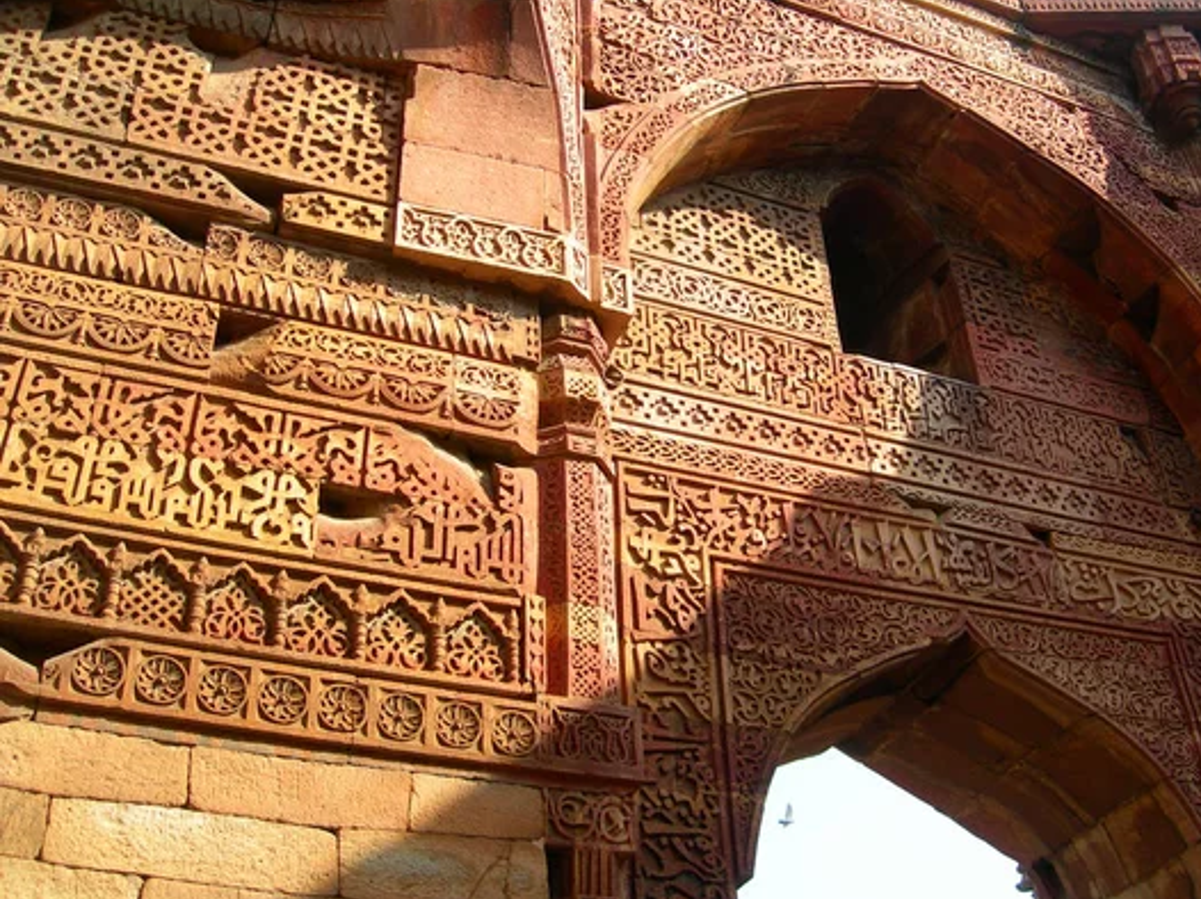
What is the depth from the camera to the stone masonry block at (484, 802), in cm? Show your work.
Edge pixels: (409, 803), (544, 815)
Real size parallel to the image plane ~ 33.5 cm
Apparent size = sqrt((544 - 409)**2 + (815 - 803)**2) = 136 px
Focal length ~ 1430 px
Distance from the camera = focal length * real size / apparent size = 1430 * 33.5 / 136 = 352.2 cm
